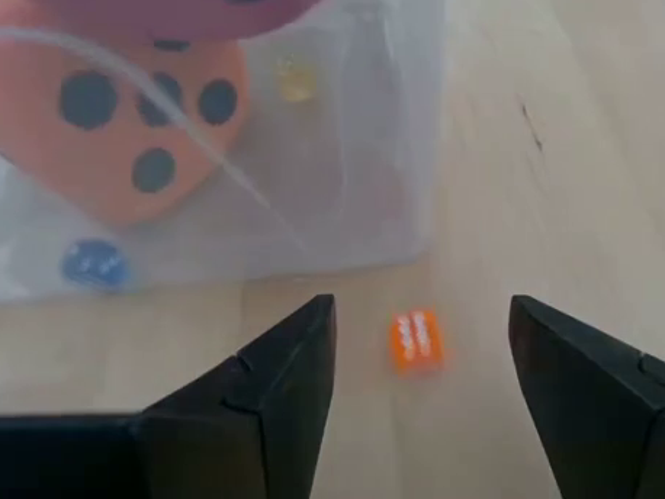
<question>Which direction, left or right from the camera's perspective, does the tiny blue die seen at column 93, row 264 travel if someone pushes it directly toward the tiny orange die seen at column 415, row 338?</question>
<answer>Right.</answer>
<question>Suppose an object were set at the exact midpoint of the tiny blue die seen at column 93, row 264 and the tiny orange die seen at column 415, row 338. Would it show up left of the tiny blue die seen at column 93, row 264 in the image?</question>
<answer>No.</answer>
